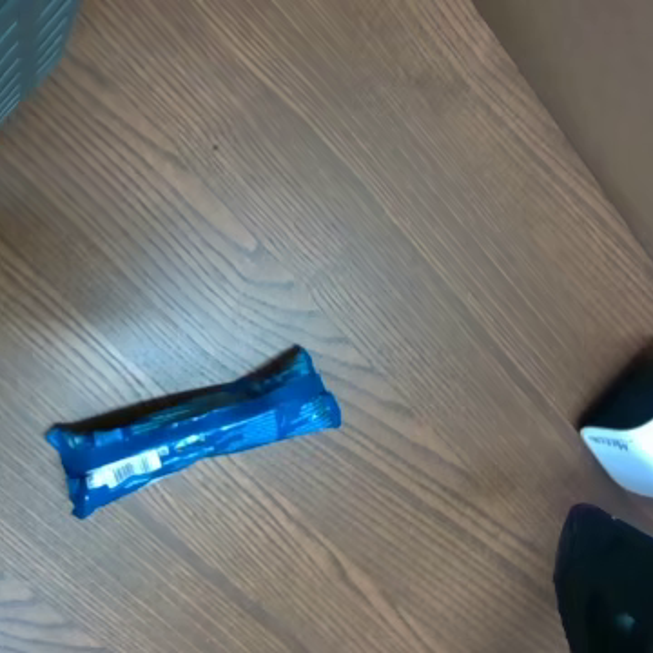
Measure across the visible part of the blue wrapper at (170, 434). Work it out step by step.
Real span ≈ 18.1 cm
Endpoints: (66, 473), (321, 380)
Span in pixels = √((321 − 66)² + (473 − 380)²) = 271 px
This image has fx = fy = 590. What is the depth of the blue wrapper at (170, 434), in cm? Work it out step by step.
Distance = focal length × real span ÷ span in pixels = 590 × 18.1 ÷ 271 = 39.4 cm
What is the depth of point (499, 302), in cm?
48.3
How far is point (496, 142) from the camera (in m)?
0.468
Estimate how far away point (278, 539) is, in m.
0.449
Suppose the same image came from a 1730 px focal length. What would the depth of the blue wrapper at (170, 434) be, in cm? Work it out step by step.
Distance = focal length × real span ÷ span in pixels = 1730 × 18.1 ÷ 271 = 115.5 cm
